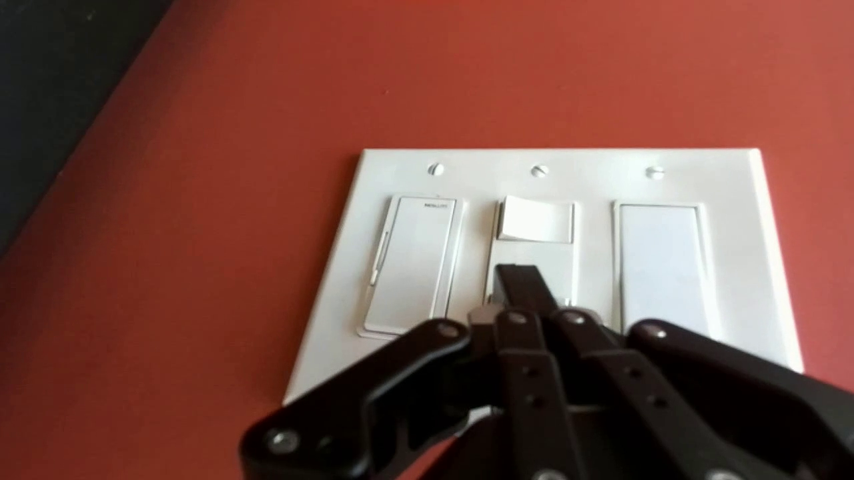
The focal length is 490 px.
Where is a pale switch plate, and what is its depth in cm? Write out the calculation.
Location: (593, 175)
Endpoints: (323, 277), (779, 247)
Span in pixels = √((779 − 323)² + (277 − 247)²) = 457 px
Actual span ≈ 16.3 cm
Distance = focal length × actual span / span in pixels = 490 × 16.3 / 457 = 17.5 cm
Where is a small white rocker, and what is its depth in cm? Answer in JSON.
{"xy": [538, 222], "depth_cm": 18.1}
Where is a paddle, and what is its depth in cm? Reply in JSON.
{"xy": [410, 264], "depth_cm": 18.7}
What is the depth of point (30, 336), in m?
0.218
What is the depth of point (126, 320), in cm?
21.2
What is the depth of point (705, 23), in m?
0.231
